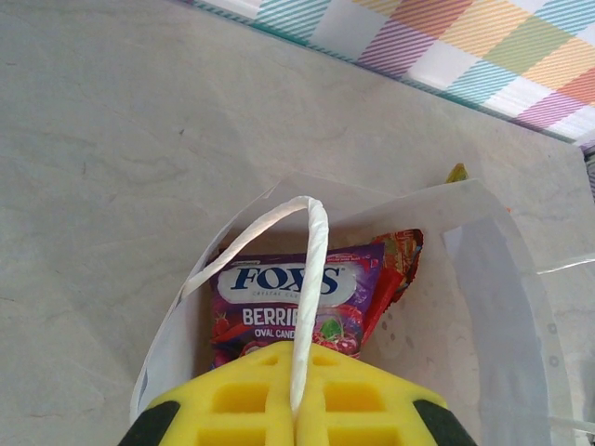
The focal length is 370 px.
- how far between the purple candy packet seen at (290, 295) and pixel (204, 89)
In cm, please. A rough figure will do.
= 33
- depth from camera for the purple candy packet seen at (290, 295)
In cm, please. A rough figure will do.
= 24
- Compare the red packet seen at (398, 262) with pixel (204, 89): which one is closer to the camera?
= red packet seen at (398, 262)
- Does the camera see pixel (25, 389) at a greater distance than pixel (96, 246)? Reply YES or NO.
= NO
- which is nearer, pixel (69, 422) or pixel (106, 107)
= pixel (69, 422)
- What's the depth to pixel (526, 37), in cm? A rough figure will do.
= 54
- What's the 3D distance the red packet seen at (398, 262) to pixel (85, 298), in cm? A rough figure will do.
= 29
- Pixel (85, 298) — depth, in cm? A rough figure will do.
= 35
